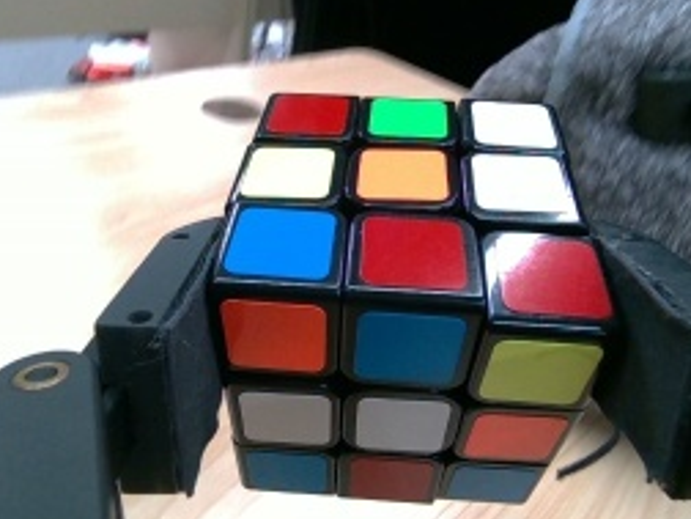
Query: Is the grey cloth at (664,157) in front of point (105,177), as seen from the camera?
Result: Yes
Query: Taking the cube at (404,295) as the closer one, how much farther is point (231,490)? A rough figure will do.
Result: About 5 in
Query: What is the distance between the camera and point (185,166)? A rough figure will do.
Result: About 15 in
